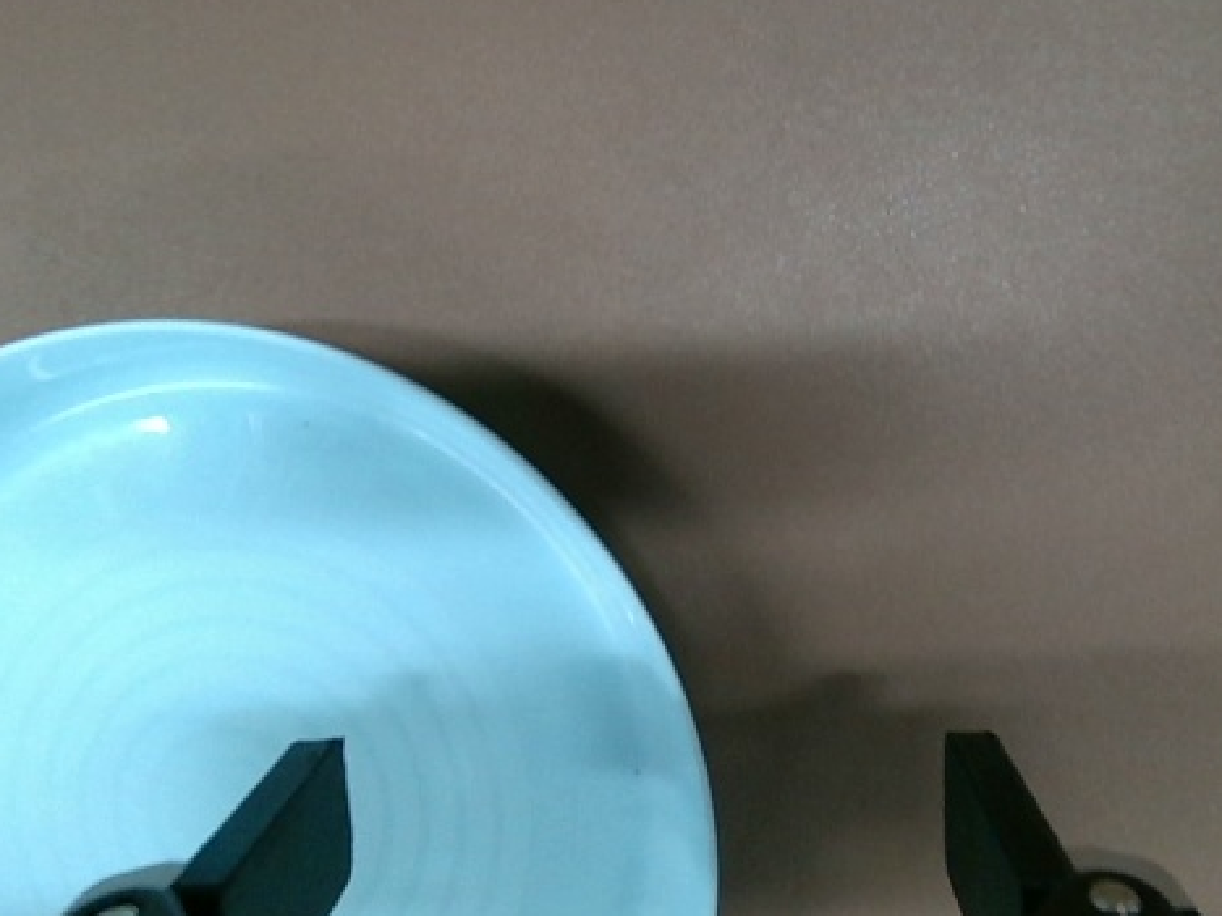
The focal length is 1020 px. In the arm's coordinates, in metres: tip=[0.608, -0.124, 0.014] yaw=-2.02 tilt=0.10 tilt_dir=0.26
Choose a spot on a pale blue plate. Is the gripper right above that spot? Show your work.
Pale blue plate: at (174, 550)
Spot straight below the gripper: (656, 722)
Gap right in the picture ~ -0.090 m
Gap up in the picture ~ 0.030 m
Picture right, in the arm's axes = (cos(yaw), sin(yaw)) = (cos(-2.02), sin(-2.02)) = (-0.434, -0.901)
Picture up, in the arm's axes = (-sin(yaw), cos(yaw)) = (0.901, -0.434)
Move = gap right * picture right + gap up * picture up = -0.090 * (-0.434, -0.901) + 0.030 * (0.901, -0.434) = (0.066, 0.068) m
New position = tip + move = (0.608, -0.124) + (0.066, 0.068) = (0.674, -0.056) m
Length of the move = sqrt(0.066**2 + 0.068**2) = 0.095 m
Lined up (within 0.02 m)? 0.095 >= 0.02, so no
